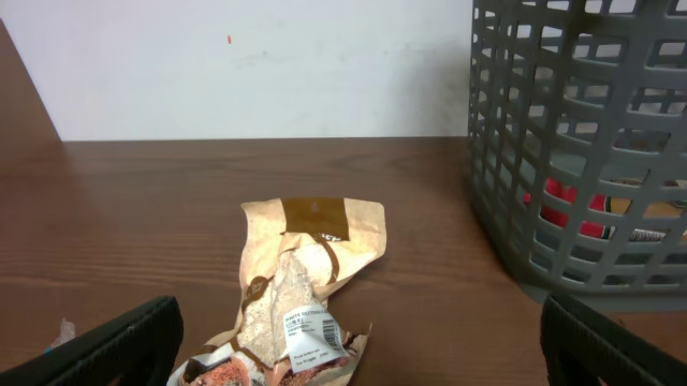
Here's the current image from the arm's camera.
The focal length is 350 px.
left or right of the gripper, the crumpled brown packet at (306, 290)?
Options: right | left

left

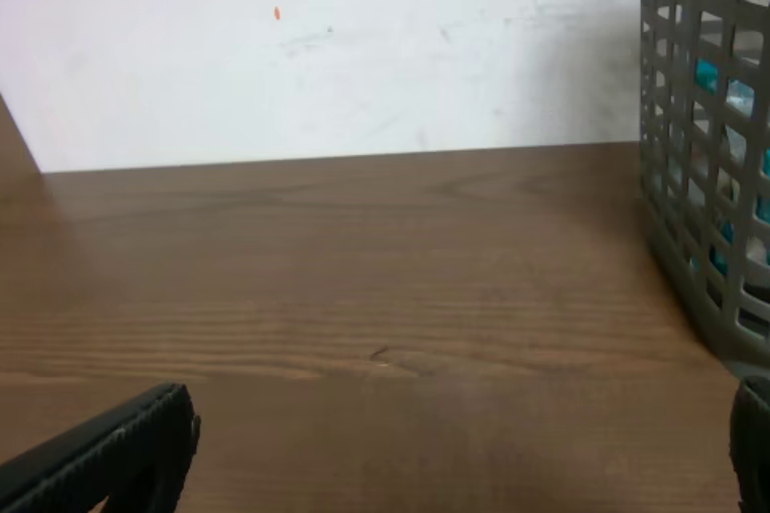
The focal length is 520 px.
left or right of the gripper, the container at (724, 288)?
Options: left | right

right

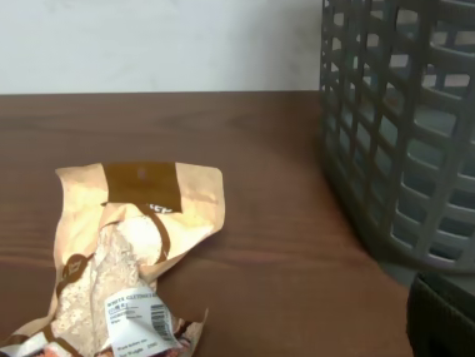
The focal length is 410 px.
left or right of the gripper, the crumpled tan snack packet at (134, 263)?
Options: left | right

left

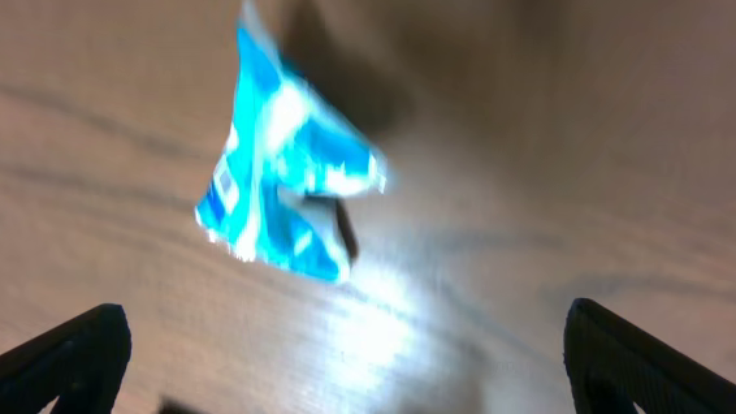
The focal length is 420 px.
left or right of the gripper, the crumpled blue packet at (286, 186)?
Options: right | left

left

